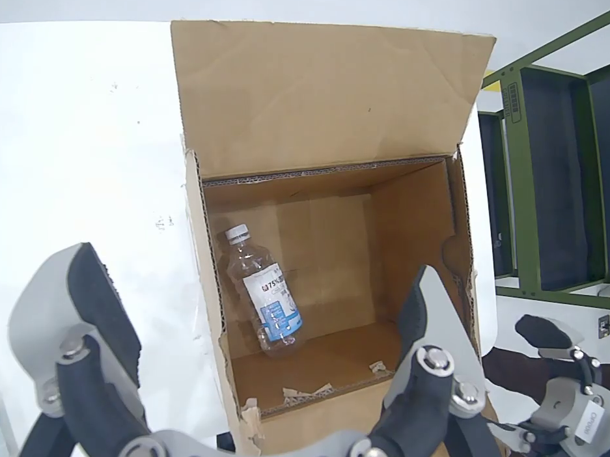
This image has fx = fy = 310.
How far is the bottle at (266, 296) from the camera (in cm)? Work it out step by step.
Physical size ≈ 18.1 cm
Edges: (234, 227), (291, 351)
Size in the image = √((291 − 234)² + (351 − 227)²) = 136 px
Distance = focal length × physical size / size in the image = 310 × 18.1 / 136 = 41.3 cm
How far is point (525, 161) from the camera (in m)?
0.830
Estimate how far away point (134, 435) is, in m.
0.066
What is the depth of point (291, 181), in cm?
33.6
